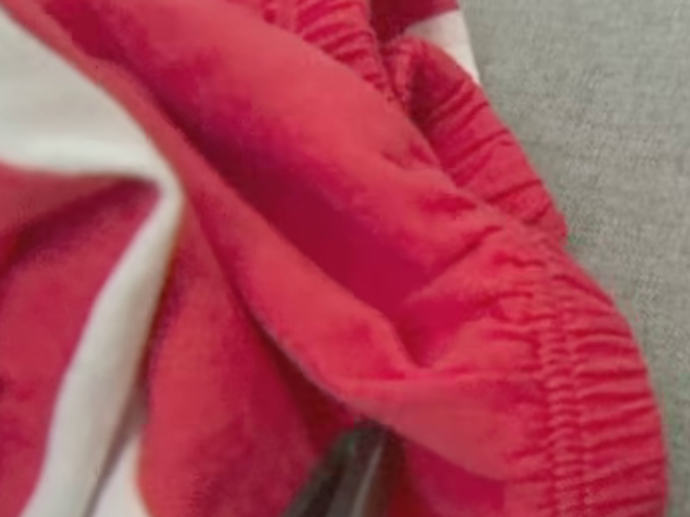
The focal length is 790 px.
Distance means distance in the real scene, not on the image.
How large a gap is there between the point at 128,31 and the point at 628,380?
80 mm

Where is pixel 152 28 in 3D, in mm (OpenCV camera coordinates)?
(-24, -30, 117)

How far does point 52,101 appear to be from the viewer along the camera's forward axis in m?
0.096

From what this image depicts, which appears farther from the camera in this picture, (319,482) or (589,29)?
(589,29)

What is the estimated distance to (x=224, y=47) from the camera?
0.371 ft

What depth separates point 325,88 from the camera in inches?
4.26

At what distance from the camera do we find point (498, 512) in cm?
8.4

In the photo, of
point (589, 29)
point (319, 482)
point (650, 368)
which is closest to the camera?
point (319, 482)

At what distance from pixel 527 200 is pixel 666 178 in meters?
0.035

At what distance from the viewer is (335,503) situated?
0.088 m

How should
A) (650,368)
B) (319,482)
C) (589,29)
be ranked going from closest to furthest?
(319,482) → (650,368) → (589,29)

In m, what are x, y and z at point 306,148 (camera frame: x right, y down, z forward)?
(-0.004, -0.013, 0.103)

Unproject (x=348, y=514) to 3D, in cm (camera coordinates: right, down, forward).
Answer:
(0.0, 2.8, 8.6)

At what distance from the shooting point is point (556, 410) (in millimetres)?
85

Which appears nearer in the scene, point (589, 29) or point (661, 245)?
point (661, 245)

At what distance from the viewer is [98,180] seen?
0.094 meters

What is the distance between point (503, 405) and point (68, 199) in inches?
2.04

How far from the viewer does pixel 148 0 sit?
0.390 ft

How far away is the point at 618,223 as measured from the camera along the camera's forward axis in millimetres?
137

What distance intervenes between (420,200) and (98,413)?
0.138 ft

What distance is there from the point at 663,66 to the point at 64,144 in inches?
4.52

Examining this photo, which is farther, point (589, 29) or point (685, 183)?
point (589, 29)
